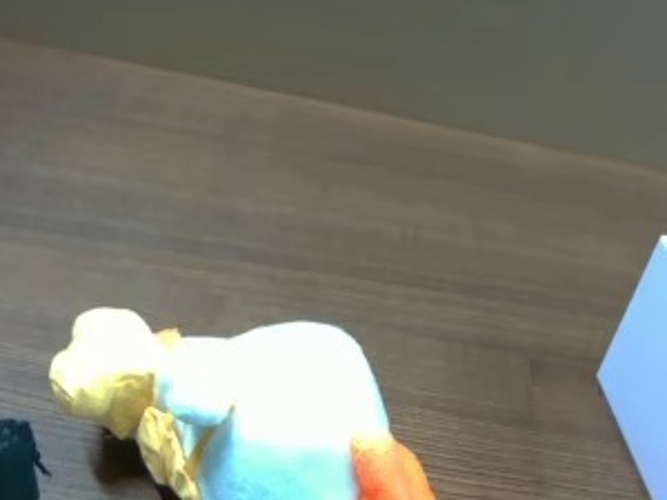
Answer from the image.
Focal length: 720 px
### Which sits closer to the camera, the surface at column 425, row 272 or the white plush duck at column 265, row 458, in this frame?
The white plush duck at column 265, row 458 is in front.

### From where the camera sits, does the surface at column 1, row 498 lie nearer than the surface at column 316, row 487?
Yes

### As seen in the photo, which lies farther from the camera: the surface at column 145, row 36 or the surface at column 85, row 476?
The surface at column 145, row 36, I'd say.

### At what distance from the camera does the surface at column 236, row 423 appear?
248 millimetres.

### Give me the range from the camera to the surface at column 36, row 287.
The depth is 379 millimetres.

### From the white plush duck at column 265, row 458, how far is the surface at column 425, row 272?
Straight line: 218 millimetres.

